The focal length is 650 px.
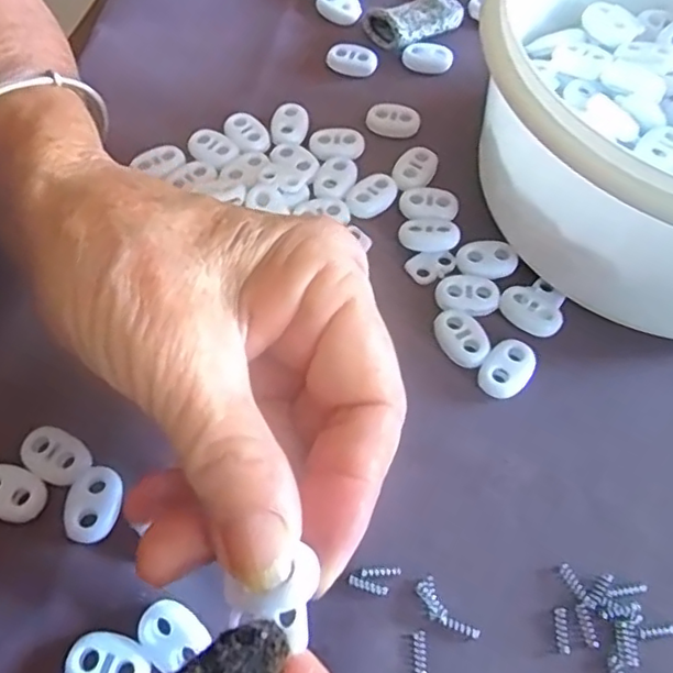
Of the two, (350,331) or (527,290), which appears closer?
(350,331)

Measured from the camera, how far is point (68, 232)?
0.497 ft

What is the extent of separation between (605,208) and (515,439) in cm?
7.7

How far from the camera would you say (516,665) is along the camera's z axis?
179 millimetres

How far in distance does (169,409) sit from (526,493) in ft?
0.386

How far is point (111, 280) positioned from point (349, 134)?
0.154 metres

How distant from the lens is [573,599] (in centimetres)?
18.6

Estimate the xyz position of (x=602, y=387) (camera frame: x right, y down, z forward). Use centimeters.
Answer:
(9.0, 1.7, 22.0)

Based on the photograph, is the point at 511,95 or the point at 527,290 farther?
the point at 527,290

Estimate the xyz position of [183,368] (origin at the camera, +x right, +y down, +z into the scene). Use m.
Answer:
(-0.033, 0.007, 0.139)

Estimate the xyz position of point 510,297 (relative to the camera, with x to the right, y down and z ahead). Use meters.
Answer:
(0.062, -0.014, 0.232)

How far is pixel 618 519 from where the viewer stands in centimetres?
19.9

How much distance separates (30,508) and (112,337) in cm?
8.5

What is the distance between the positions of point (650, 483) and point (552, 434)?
0.106 feet

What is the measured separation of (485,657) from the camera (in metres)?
0.180

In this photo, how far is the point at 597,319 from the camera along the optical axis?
23.0 centimetres

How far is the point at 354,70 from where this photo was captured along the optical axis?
295mm

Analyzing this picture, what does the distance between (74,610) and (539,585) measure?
133 millimetres

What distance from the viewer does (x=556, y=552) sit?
19.3 cm

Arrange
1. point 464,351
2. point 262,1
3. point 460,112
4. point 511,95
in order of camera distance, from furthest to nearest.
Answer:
point 262,1
point 460,112
point 464,351
point 511,95

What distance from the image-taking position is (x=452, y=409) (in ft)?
0.708

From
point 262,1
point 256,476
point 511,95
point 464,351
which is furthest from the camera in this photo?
point 262,1

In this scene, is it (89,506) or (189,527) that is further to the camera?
(89,506)
